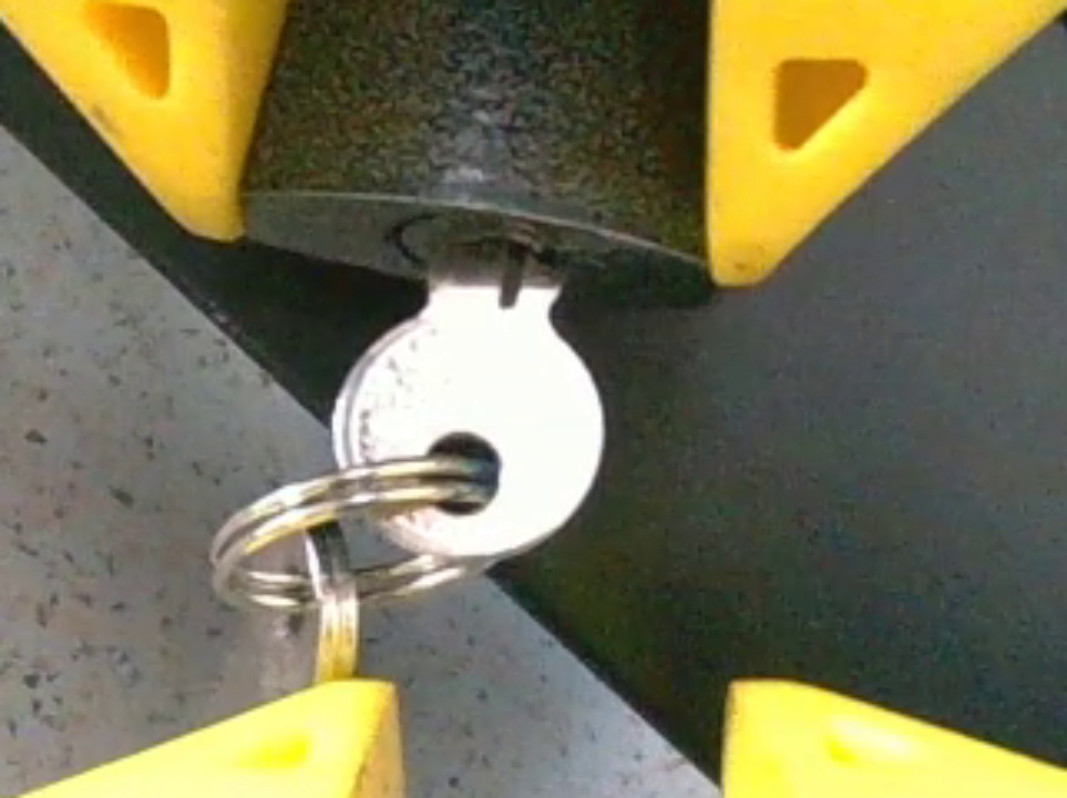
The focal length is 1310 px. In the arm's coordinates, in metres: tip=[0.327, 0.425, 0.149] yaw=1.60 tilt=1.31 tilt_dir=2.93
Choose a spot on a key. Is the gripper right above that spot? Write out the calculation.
Key: at (476, 410)
Where the gripper would land: below the picture
Offset right in the picture: about -0.018 m
Offset up in the picture: about 0.016 m
Picture right, in the arm's axes = (cos(yaw), sin(yaw)) = (cos(1.60), sin(1.60)) = (-0.029, 1.000)
Picture up, in the arm's axes = (-sin(yaw), cos(yaw)) = (-1.000, -0.029)
Move = offset right * picture right + offset up * picture up = -0.018 * (-0.029, 1.000) + 0.016 * (-1.000, -0.029) = (-0.015, -0.018) m
Goal = tip + move = (0.327, 0.425) + (-0.015, -0.018) = (0.312, 0.407) m
Length of the move = sqrt((-0.015)^2 + (-0.018)^2) = 0.023 m
Lined up (within 0.02 m)? 0.023 >= 0.02, so no
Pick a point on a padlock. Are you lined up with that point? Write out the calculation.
Padlock: at (490, 68)
Where the gripper would land: below the picture
Offset right in the picture: about -0.028 m
Offset up in the picture: about 0.031 m
Picture right, in the arm's axes = (cos(yaw), sin(yaw)) = (cos(1.60), sin(1.60)) = (-0.029, 1.000)
Picture up, in the arm's axes = (-sin(yaw), cos(yaw)) = (-1.000, -0.029)
Move = offset right * picture right + offset up * picture up = -0.028 * (-0.029, 1.000) + 0.031 * (-1.000, -0.029) = (-0.030, -0.029) m
Goal = tip + move = (0.327, 0.425) + (-0.030, -0.029) = (0.297, 0.396) m
Length of the move = sqrt((-0.030)^2 + (-0.029)^2) = 0.042 m
Lined up (within 0.02 m)? 0.042 >= 0.02, so no
